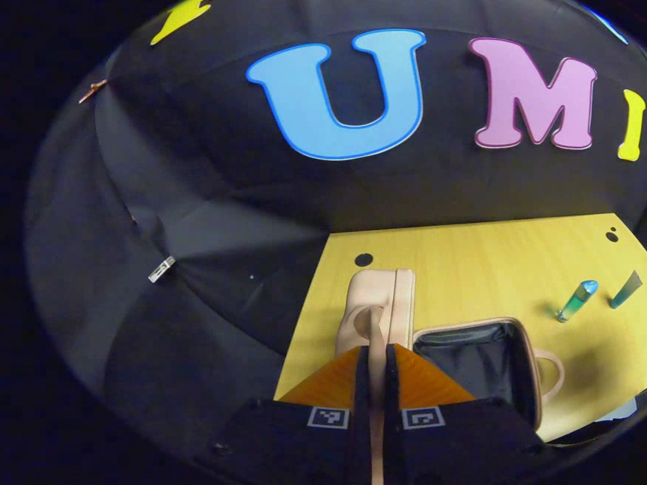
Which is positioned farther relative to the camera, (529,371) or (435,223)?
(435,223)

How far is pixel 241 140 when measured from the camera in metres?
0.503

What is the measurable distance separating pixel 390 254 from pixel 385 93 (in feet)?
1.598

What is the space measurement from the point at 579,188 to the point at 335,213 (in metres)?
0.780

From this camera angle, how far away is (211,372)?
0.561 meters

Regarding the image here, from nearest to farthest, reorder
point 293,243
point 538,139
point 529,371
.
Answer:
point 529,371 < point 538,139 < point 293,243

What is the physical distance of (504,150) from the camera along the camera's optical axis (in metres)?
0.395

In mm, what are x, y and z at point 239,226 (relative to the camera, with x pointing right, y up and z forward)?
(-260, 54, 707)

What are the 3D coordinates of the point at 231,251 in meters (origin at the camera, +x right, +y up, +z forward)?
(-0.286, -0.031, 0.703)

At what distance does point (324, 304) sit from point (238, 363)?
38.2cm

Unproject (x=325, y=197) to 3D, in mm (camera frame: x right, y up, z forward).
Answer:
(3, 137, 637)

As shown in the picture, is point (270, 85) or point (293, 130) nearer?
point (270, 85)

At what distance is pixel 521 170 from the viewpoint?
423 millimetres

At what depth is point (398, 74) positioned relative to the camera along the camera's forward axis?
323 millimetres

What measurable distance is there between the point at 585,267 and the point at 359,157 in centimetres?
71.9

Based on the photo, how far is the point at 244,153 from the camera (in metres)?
0.535

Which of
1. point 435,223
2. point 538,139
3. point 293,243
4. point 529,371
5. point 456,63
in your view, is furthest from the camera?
point 293,243

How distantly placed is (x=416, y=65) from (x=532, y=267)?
24.55 inches

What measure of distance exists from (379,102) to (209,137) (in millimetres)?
412

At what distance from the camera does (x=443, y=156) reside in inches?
18.02

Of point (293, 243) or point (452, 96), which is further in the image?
point (293, 243)

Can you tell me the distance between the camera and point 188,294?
602 millimetres

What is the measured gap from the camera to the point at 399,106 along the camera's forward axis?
37.7 cm
